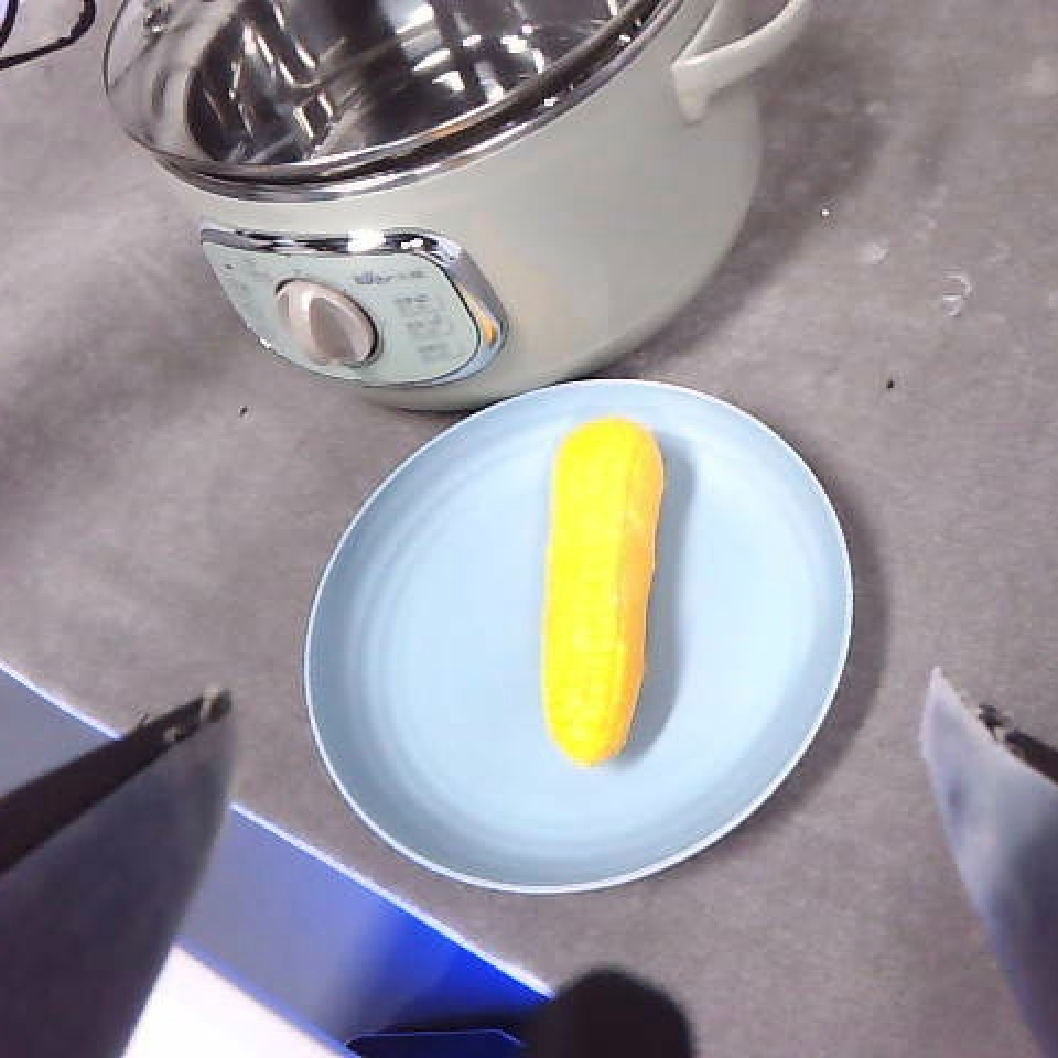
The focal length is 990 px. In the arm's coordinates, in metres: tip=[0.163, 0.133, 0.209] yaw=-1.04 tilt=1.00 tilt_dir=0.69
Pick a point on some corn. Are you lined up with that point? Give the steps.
Corn: pixel (609, 474)
Where the gripper would land if lowered straight down: (738, 1001)
Gap right in the picture ≈ -0.029 m
Gap up in the picture ≈ 0.169 m
Picture right, in the arm's axes = (cos(yaw), sin(yaw)) = (cos(-1.04), sin(-1.04)) = (0.506, -0.862)
Picture up, in the arm's axes = (-sin(yaw), cos(yaw)) = (0.862, 0.506)
Move = gap right * picture right + gap up * picture up = -0.029 * (0.506, -0.862) + 0.169 * (0.862, 0.506) = (0.131, 0.111) m
Goal = tip + move = (0.163, 0.133) + (0.131, 0.111) = (0.294, 0.244) m
Length of the move = sqrt(0.131^2 + 0.111^2) = 0.172 m
Lined up (within 0.02 m)? 0.172 >= 0.02, so no
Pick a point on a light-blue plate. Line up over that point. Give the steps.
Light-blue plate: pixel (437, 750)
Where the gripper would land if lowered straight down: (738, 1001)
Gap right in the picture ≈ -0.102 m
Gap up in the picture ≈ 0.084 m
Picture right, in the arm's axes = (cos(yaw), sin(yaw)) = (cos(-1.04), sin(-1.04)) = (0.506, -0.862)
Picture up, in the arm's axes = (-sin(yaw), cos(yaw)) = (0.862, 0.506)
Move = gap right * picture right + gap up * picture up = -0.102 * (0.506, -0.862) + 0.084 * (0.862, 0.506) = (0.021, 0.130) m
Goal = tip + move = (0.163, 0.133) + (0.021, 0.130) = (0.184, 0.263) m
Length of the move = sqrt(0.021^2 + 0.130^2) = 0.132 m
Lined up before moving (within 0.02 m)? 0.132 >= 0.02, so no
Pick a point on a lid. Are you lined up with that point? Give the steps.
Lid: pixel (243, 89)
Where the gripper would land if lowered straight down: (738, 1001)
Gap right in the picture ≈ -0.184 m
Gap up in the picture ≈ 0.361 m
Picture right, in the arm's axes = (cos(yaw), sin(yaw)) = (cos(-1.04), sin(-1.04)) = (0.506, -0.862)
Picture up, in the arm's axes = (-sin(yaw), cos(yaw)) = (0.862, 0.506)
Move = gap right * picture right + gap up * picture up = -0.184 * (0.506, -0.862) + 0.361 * (0.862, 0.506) = (0.218, 0.341) m
Goal = tip + move = (0.163, 0.133) + (0.218, 0.341) = (0.381, 0.474) m
Length of the move = sqrt(0.218^2 + 0.341^2) = 0.405 m
Lined up (within 0.02 m)? 0.405 >= 0.02, so no
